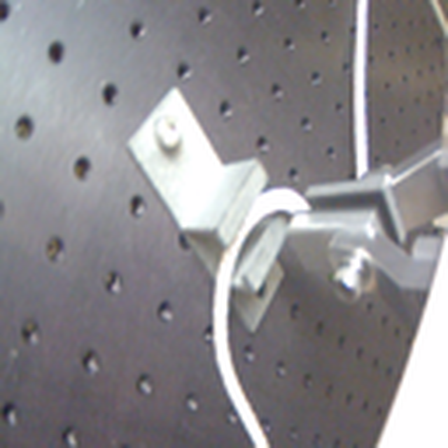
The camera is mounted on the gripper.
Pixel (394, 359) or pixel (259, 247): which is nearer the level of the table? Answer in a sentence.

Pixel (394, 359) is lower.

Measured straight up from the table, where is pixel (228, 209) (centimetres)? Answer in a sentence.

Its height is 2.8 cm.

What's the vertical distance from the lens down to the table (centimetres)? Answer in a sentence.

The camera is at 13.7 cm.

